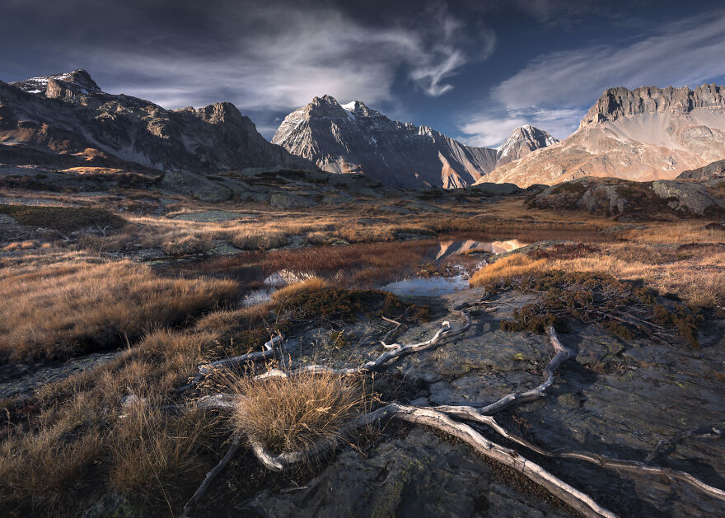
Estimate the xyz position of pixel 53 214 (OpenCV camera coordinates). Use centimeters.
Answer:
(-2222, -320, 1959)

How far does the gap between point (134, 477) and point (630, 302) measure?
373 inches

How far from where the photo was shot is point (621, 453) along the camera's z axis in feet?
9.37

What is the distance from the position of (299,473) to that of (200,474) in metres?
0.99

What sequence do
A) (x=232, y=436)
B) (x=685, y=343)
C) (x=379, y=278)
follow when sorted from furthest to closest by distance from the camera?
1. (x=379, y=278)
2. (x=685, y=343)
3. (x=232, y=436)

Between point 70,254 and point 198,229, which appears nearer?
point 70,254

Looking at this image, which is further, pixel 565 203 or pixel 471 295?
pixel 565 203

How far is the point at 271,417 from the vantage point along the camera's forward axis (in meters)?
3.06

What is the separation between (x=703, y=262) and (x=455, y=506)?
14.3 meters

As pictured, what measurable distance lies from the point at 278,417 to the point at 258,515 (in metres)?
0.81

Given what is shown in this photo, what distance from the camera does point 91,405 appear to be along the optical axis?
138 inches

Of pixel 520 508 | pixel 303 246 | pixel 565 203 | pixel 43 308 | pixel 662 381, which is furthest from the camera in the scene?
pixel 565 203

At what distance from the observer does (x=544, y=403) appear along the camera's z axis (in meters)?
3.64

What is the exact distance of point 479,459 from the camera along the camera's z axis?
9.29 ft

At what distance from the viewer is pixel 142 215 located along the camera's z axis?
3117cm

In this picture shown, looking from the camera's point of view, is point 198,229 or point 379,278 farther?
point 198,229

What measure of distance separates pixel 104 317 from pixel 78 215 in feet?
68.8

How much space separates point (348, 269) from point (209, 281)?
6.65 metres

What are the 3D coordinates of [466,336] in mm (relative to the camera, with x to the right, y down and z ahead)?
(2261, 1680, 5902)

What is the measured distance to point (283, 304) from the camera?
7918 millimetres

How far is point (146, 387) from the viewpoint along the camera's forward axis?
13.1ft

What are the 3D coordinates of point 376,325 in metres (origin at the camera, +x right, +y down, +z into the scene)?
(0.37, 1.73, 7.05)

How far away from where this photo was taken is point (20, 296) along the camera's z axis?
24.9ft
